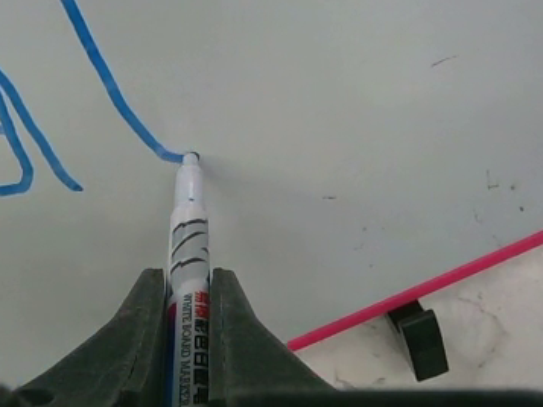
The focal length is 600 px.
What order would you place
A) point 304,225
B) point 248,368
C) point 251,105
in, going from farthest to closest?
1. point 304,225
2. point 251,105
3. point 248,368

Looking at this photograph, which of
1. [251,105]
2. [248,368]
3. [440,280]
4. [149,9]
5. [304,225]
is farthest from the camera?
[440,280]

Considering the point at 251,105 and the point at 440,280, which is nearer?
the point at 251,105

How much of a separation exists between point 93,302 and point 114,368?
0.126 meters

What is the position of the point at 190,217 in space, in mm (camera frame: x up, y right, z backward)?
(-4, -21, -151)

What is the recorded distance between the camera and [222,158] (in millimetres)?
186

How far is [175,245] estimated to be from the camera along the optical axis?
14.4 centimetres

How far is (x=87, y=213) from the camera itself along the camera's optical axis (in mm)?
188

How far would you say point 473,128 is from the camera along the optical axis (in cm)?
19.7

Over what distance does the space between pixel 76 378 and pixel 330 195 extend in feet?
0.427

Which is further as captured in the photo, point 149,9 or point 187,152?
point 187,152

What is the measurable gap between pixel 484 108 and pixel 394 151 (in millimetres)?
30

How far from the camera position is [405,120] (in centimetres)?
19.1

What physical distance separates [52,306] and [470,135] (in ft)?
0.501

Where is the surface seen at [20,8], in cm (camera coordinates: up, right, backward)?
(5.2, -6.6, -15.2)

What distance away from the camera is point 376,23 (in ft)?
0.568

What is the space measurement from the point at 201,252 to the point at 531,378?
16.7 centimetres

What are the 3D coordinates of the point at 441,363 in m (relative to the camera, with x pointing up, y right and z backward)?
(-0.060, 0.063, -0.227)

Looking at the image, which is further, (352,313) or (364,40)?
(352,313)

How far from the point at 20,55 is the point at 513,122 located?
152 millimetres

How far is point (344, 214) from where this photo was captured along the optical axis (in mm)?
206

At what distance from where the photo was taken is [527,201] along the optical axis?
21.6 centimetres

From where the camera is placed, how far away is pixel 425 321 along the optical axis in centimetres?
21.6
